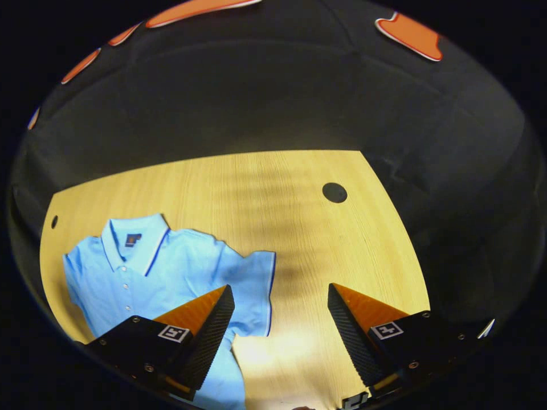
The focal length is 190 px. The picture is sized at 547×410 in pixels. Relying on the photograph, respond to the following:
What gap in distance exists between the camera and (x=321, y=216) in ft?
1.060

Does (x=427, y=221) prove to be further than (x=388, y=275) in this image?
Yes

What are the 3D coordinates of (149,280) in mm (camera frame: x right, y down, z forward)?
(-200, 135, 218)

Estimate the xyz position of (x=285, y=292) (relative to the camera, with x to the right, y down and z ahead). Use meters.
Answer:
(0.017, 0.144, 0.237)

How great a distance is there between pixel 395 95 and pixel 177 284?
53.4cm

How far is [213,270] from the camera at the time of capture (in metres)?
0.251

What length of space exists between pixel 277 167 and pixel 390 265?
0.325 meters

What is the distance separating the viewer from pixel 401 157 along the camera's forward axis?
15.88 inches

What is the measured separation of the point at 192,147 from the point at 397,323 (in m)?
0.437

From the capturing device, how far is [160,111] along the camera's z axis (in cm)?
22.7

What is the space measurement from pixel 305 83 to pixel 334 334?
1.425ft

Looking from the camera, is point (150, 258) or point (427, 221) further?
point (427, 221)

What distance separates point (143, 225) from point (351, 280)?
0.382m

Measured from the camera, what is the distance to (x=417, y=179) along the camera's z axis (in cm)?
39.6

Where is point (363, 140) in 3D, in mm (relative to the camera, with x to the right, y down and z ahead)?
(214, -178, 376)

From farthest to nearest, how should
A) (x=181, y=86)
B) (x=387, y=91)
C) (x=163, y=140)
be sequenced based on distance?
1. (x=163, y=140)
2. (x=387, y=91)
3. (x=181, y=86)

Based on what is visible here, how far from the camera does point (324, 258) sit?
272mm

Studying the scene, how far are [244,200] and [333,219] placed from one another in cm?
16.9

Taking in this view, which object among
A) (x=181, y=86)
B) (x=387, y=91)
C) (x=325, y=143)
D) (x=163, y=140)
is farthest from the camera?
(x=325, y=143)

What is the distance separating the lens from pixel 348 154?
17.40 inches

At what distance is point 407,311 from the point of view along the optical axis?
203mm

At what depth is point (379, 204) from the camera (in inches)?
13.59

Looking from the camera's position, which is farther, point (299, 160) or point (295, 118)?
point (299, 160)
